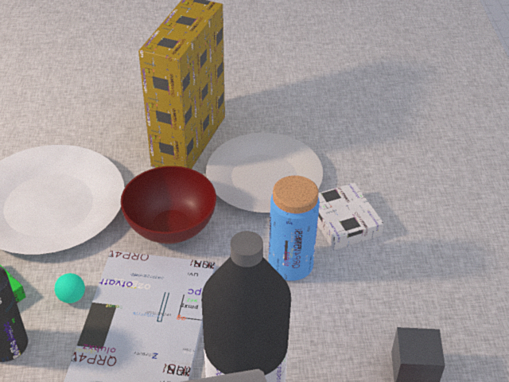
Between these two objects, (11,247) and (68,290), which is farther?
(11,247)

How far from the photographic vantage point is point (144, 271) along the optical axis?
3.526ft

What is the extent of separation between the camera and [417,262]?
3.631 feet

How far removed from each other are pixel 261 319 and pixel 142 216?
17.96 inches

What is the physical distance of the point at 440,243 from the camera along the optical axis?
1.133 meters

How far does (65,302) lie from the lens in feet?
3.398

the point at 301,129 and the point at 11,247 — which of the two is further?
the point at 301,129

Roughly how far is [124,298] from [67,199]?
0.218m

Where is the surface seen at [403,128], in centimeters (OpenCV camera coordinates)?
(25.0, -10.4, 131.6)

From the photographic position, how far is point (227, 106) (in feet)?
4.437

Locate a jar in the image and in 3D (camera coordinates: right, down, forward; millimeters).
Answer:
(293, 227), at (50, 46, 998)

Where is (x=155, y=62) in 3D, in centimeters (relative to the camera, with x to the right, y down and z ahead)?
(-13.7, -17.8, 109.1)

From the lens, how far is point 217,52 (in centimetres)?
121.1

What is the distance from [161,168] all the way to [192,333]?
272 millimetres

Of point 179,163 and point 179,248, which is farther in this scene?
point 179,163

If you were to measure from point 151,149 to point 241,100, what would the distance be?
8.78 inches

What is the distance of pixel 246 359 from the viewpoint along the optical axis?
2.513ft

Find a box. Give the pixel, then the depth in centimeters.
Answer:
(347,216), 113.1 centimeters

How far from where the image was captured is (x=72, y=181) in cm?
120.9
